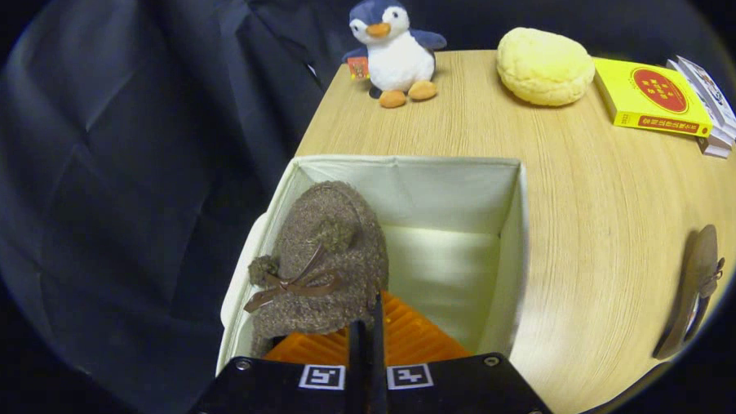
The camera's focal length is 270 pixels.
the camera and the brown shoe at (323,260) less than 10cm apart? no
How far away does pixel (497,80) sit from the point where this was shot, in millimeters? about 410mm
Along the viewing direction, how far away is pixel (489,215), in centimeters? about 24.3cm
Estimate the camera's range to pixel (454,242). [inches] about 12.0in
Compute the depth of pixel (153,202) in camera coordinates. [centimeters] about 51.7cm
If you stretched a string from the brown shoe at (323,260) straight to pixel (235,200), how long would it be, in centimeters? about 75.0cm
